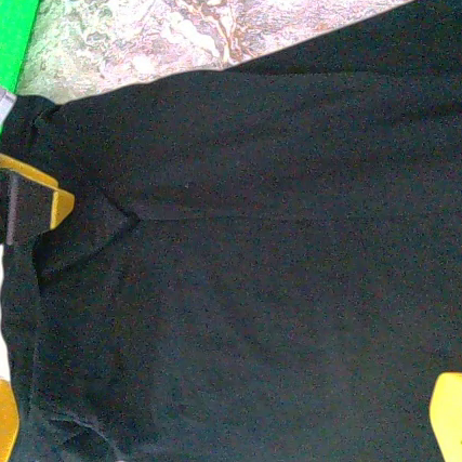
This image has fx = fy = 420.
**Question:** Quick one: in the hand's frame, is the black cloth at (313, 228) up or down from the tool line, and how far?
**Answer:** down: 2 inches

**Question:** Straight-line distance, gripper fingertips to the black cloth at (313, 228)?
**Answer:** 8 inches

